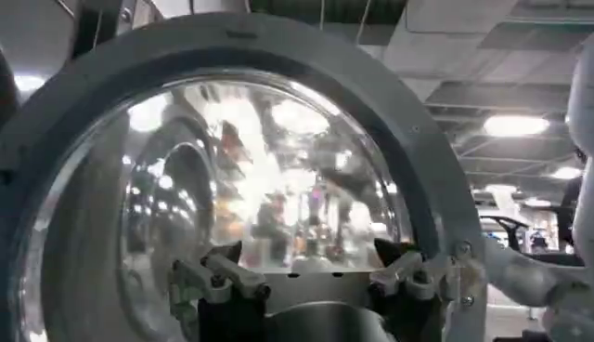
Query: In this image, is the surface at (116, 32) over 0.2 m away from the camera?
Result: Yes.
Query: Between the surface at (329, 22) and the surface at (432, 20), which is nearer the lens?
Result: surface at (432, 20)
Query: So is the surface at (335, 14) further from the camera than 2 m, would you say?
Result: Yes.
